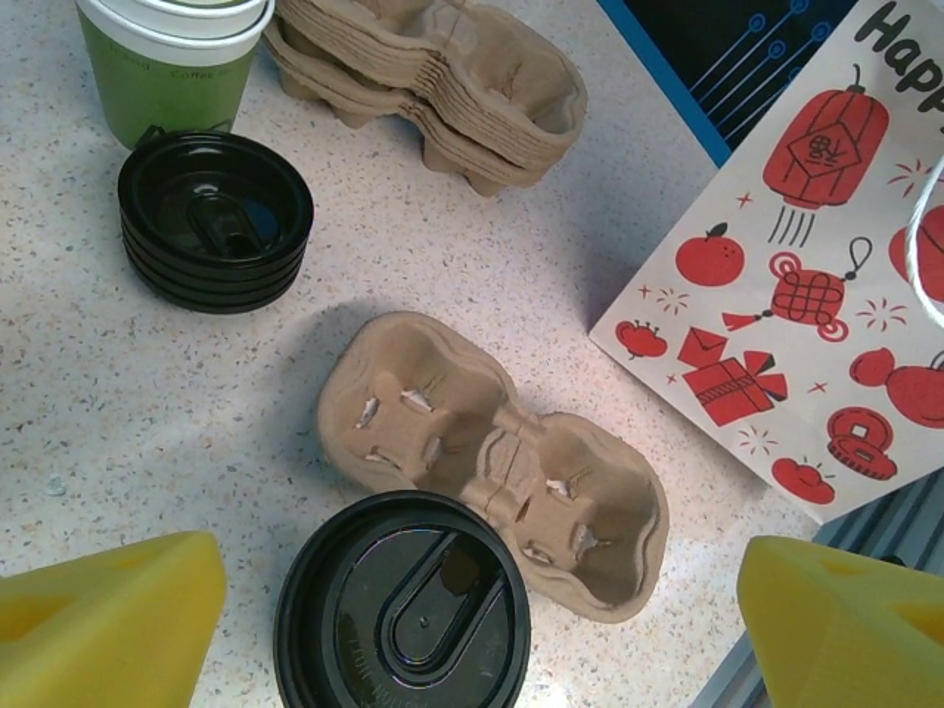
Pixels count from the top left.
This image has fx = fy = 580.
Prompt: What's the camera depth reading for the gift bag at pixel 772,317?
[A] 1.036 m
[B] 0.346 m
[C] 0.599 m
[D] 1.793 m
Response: B

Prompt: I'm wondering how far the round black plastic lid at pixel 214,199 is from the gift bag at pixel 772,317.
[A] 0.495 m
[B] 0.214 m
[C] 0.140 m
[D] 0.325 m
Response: D

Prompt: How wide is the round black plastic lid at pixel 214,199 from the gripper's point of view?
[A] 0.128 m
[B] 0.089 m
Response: B

